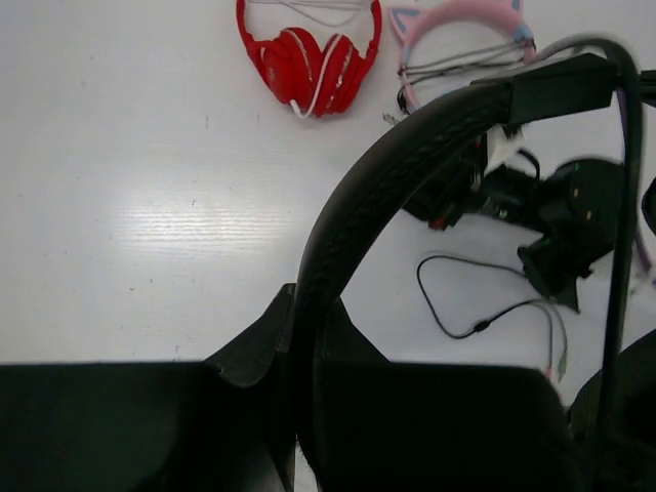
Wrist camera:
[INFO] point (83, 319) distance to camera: 0.493m.
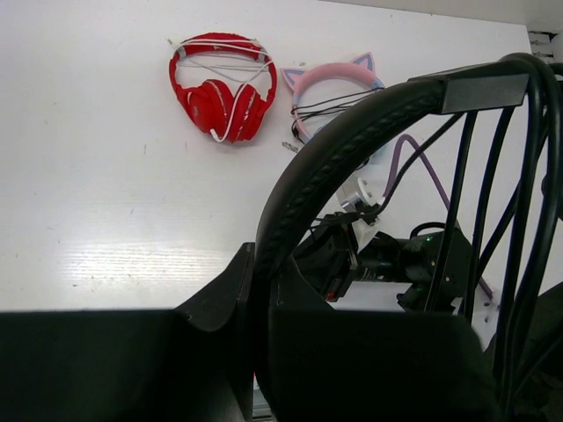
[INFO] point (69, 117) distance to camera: 0.539m.
